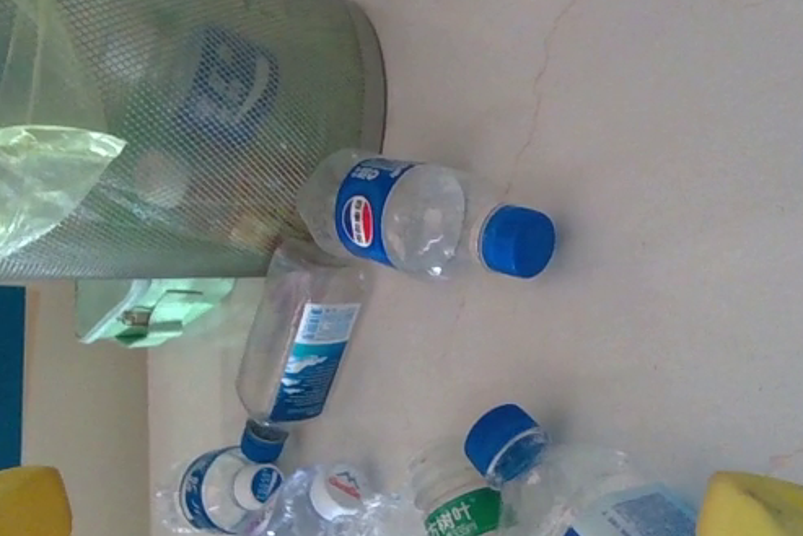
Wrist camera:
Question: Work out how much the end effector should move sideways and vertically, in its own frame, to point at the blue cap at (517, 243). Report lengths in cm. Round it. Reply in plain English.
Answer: In the gripper's frame, pointing the fingers straight at the blue cap at (517, 243) calls for a shift of 6cm right and 4cm down.

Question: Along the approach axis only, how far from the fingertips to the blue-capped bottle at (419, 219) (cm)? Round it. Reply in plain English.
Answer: Moving straight along its axis, the tool tip reaches the level of the blue-capped bottle at (419, 219) after 21cm.

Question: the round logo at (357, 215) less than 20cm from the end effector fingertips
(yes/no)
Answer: No.

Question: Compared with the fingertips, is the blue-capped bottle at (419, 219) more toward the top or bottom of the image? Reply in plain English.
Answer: The blue-capped bottle at (419, 219) is nearer the top of the image than the fingertips.

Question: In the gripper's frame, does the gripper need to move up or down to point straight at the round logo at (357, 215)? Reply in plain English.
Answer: To aim directly at the round logo at (357, 215), the end effector must shift, in its own frame, down.

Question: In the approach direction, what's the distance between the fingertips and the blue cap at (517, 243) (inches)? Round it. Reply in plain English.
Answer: Projected onto the approach axis, the distance from the fingertips to the blue cap at (517, 243) comes to 7in.

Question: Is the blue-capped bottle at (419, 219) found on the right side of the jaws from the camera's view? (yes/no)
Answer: Yes.

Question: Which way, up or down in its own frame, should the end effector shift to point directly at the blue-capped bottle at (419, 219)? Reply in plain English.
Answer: In the gripper's frame, pointing straight at the blue-capped bottle at (419, 219) requires the gripper to move down.

